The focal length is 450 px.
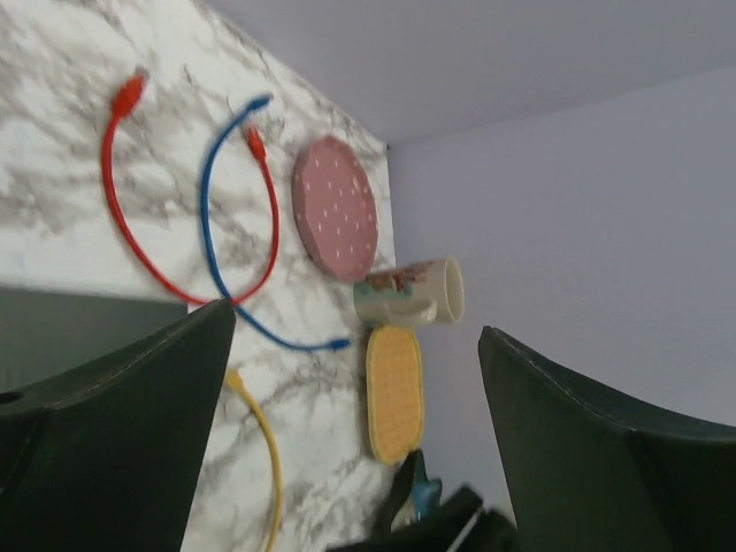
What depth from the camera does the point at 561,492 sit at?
0.299 feet

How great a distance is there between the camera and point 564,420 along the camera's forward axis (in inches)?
3.52

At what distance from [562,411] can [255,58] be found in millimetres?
514

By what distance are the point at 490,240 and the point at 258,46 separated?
466 mm

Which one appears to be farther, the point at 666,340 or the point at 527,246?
the point at 527,246

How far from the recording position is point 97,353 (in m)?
0.275

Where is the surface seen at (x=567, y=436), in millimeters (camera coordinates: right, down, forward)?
(39, 31, 88)

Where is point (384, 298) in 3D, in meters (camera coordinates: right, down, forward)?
(0.018, 0.023, 0.610)

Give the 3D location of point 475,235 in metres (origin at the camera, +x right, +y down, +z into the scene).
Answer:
(0.180, -0.080, 0.778)

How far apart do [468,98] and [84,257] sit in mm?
564

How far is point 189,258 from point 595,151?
627 millimetres

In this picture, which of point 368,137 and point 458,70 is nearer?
point 458,70

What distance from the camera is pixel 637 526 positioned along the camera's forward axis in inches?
2.68

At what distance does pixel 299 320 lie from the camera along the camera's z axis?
0.515 m

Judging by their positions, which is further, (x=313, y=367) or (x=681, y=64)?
(x=681, y=64)

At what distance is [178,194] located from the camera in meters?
0.376

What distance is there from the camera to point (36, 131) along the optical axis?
279mm

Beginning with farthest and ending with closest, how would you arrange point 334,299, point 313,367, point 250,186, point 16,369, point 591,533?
point 334,299 > point 313,367 > point 250,186 > point 16,369 > point 591,533

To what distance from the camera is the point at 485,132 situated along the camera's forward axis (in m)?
0.785

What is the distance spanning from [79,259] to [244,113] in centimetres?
22.6

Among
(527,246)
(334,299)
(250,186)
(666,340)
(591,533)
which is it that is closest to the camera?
(591,533)

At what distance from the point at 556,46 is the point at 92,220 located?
21.49 inches

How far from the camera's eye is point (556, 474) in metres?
0.094
